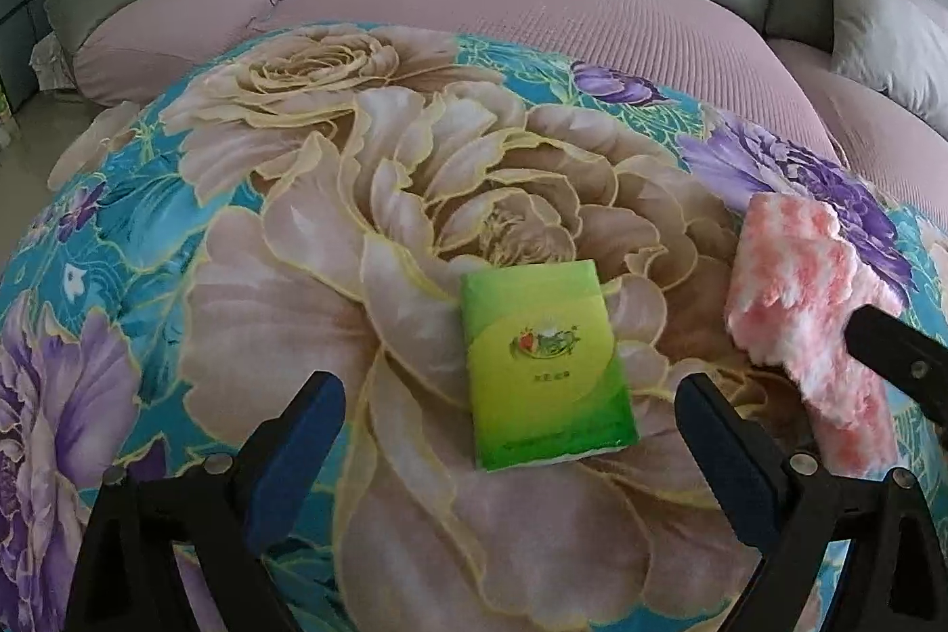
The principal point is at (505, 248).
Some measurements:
Relative to the camera, where is the green tissue pack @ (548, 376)? Axes are x right, y down, z forward; units are millimeters.
12, 33, 116
